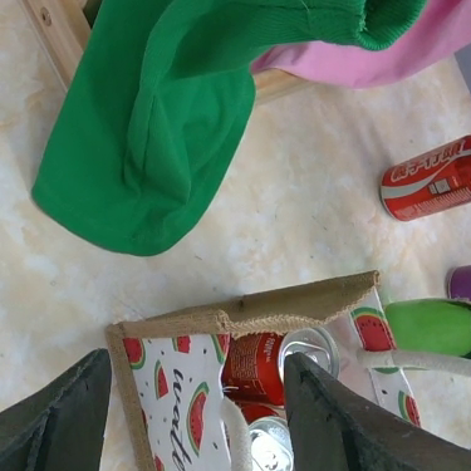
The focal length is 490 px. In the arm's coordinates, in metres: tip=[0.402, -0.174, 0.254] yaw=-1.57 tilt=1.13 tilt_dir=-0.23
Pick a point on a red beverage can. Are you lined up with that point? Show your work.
Red beverage can: pixel (254, 367)
Where the gripper would land, going straight down: (57, 387)
Gap right in the picture ~ 0.111 m
Gap up in the picture ~ 0.013 m
Picture right, in the arm's axes = (cos(yaw), sin(yaw)) = (cos(-1.57), sin(-1.57)) = (0.001, -1.000)
Picture up, in the arm's axes = (-sin(yaw), cos(yaw)) = (1.000, 0.001)
Move = gap right * picture right + gap up * picture up = 0.111 * (0.001, -1.000) + 0.013 * (1.000, 0.001) = (0.013, -0.111) m
Goal = tip + move = (0.402, -0.174) + (0.013, -0.111) = (0.415, -0.285) m
Length of the move = sqrt(0.013**2 + (-0.111)**2) = 0.112 m
Lined up (within 0.02 m)? 0.112 >= 0.02, so no
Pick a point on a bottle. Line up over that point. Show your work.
Bottle: pixel (449, 327)
Where the gripper would land, going straight down: (57, 387)
Gap right in the picture ~ 0.317 m
Gap up in the picture ~ 0.056 m
Picture right, in the arm's axes = (cos(yaw), sin(yaw)) = (cos(-1.57), sin(-1.57)) = (0.001, -1.000)
Picture up, in the arm's axes = (-sin(yaw), cos(yaw)) = (1.000, 0.001)
Move = gap right * picture right + gap up * picture up = 0.317 * (0.001, -1.000) + 0.056 * (1.000, 0.001) = (0.056, -0.317) m
Goal = tip + move = (0.402, -0.174) + (0.056, -0.317) = (0.458, -0.491) m
Length of the move = sqrt(0.056**2 + (-0.317)**2) = 0.322 m
Lined up already (within 0.02 m)? 0.322 >= 0.02, so no
